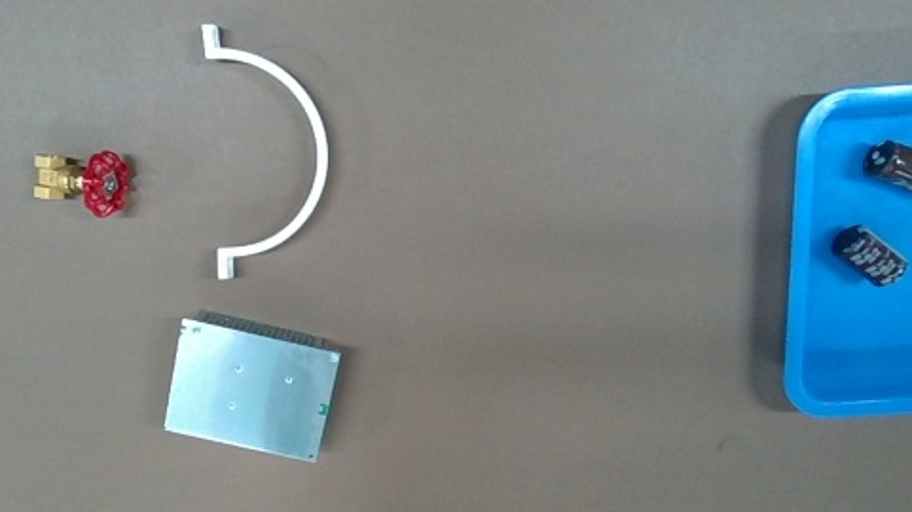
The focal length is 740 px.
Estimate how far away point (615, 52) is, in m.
0.573
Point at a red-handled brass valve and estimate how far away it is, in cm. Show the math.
Pixel: (101, 181)
Opposite edges: (36, 183), (129, 183)
Size in pixels = 129 - 36 = 93 px
Real size ~ 7.4 cm
Depth = focal length * real size / size in pixels = 740 * 7.4 / 93 = 58.9 cm
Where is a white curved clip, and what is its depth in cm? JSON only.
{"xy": [215, 52], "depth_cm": 56.2}
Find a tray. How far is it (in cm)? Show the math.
Pixel: (867, 347)
Opposite edges: (867, 88), (867, 414)
Size in pixels = 414 - 88 = 326 px
Real size ~ 26.0 cm
Depth = focal length * real size / size in pixels = 740 * 26.0 / 326 = 59.0 cm
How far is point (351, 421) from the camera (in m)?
0.646
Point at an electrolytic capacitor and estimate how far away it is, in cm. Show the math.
Pixel: (856, 243)
Opposite edges: (840, 233), (899, 278)
Size in pixels = sqrt((899 - 840)**2 + (278 - 233)**2) = 74 px
Real size ~ 5.6 cm
Depth = focal length * real size / size in pixels = 740 * 5.6 / 74 = 56.0 cm
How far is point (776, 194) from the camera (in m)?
0.594
